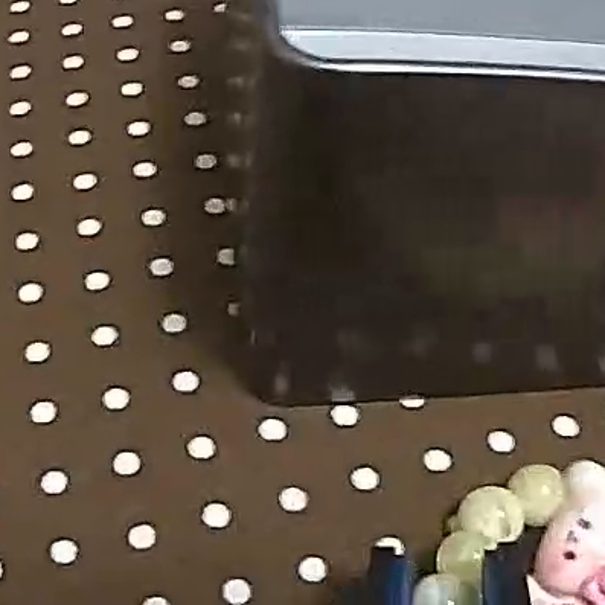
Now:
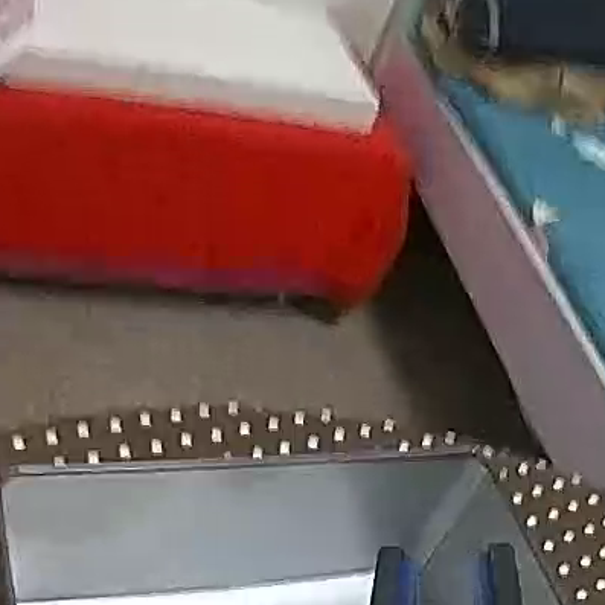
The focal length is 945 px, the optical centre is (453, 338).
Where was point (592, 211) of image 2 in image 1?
out of view
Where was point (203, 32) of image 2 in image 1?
out of view
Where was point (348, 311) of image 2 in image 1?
out of view
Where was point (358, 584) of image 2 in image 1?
out of view
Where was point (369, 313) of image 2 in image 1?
out of view
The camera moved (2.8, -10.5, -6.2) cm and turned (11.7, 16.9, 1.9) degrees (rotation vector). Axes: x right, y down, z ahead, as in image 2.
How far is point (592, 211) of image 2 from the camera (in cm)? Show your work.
Same point in image 1: out of view, so can't triangulate
Estimated depth ≈ 125.8 cm
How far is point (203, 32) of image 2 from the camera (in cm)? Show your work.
Same point in image 1: out of view, so can't triangulate
Estimated depth ≈ 128.0 cm
